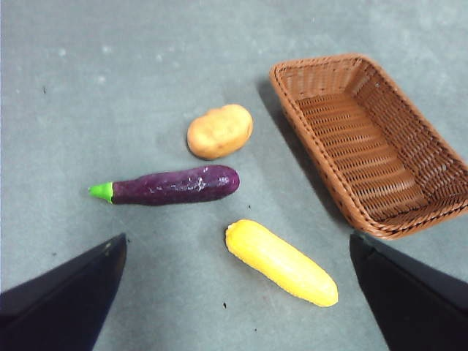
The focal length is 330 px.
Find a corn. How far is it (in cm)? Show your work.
Location: (281, 262)
Edge pixels: (228, 227), (337, 301)
Span in pixels = √((337 - 228)² + (301 - 227)²) = 132 px
True span ≈ 13.7 cm
Distance = focal length · true span / span in pixels = 330 · 13.7 / 132 = 34.2 cm
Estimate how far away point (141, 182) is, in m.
0.37
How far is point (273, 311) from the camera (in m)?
0.35
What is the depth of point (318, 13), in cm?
73.1
